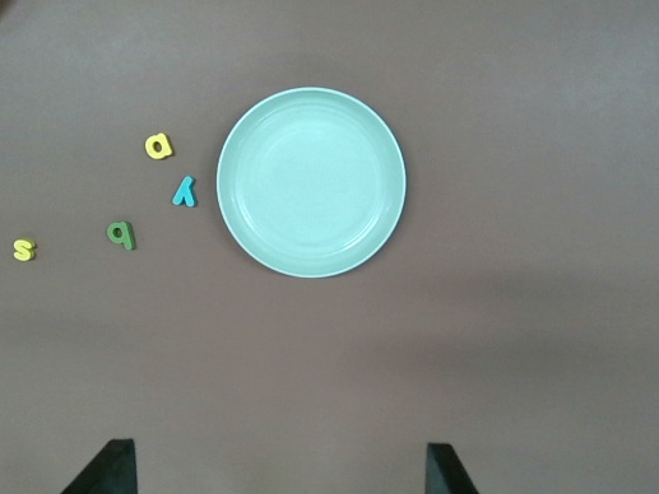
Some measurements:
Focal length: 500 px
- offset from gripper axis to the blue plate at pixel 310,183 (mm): right by 6; up by 114
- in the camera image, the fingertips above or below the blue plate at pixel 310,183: below
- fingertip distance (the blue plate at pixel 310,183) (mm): 408
